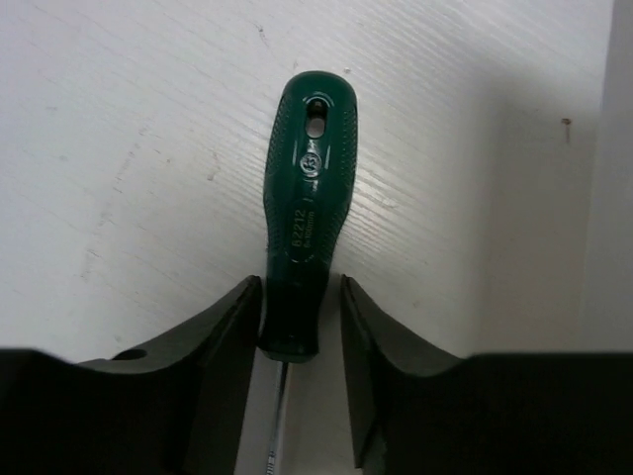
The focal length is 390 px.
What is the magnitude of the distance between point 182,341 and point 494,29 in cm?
15.6

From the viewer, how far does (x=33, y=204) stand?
14.8cm

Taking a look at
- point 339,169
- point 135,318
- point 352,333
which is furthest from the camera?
point 135,318

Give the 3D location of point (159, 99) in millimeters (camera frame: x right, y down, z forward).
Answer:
(-60, -55, 148)

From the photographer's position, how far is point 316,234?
131 millimetres

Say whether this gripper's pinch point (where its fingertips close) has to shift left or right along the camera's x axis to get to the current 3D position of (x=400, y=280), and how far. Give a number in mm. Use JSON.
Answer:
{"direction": "right", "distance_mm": 38}

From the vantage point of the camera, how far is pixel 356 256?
5.88 inches

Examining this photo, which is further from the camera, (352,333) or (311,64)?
(311,64)

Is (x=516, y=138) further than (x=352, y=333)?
Yes

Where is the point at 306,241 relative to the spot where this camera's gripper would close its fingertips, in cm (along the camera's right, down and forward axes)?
(0.3, -1.7, -1.9)

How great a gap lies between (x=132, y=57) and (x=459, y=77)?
4.97 inches

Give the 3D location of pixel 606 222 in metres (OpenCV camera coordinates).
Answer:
(0.113, -0.008, 0.150)

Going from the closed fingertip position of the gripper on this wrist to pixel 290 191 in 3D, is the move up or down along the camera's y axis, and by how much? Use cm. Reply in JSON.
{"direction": "up", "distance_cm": 3.4}

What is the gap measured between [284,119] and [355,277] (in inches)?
2.51

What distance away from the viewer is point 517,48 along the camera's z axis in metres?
0.148

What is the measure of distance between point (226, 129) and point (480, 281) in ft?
0.374

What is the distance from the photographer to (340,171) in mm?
130

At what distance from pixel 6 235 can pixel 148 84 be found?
0.080 meters

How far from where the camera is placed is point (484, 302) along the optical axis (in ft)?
0.492

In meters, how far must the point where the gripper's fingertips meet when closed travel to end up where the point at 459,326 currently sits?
0.064

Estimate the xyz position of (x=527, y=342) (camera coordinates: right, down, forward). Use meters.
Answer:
(0.083, 0.039, 0.150)

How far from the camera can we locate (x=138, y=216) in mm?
149

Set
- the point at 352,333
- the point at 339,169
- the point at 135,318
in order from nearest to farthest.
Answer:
the point at 352,333
the point at 339,169
the point at 135,318

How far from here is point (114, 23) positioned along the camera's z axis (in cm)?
14.7

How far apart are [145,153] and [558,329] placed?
17.4 centimetres

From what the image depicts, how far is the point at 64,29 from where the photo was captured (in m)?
0.147
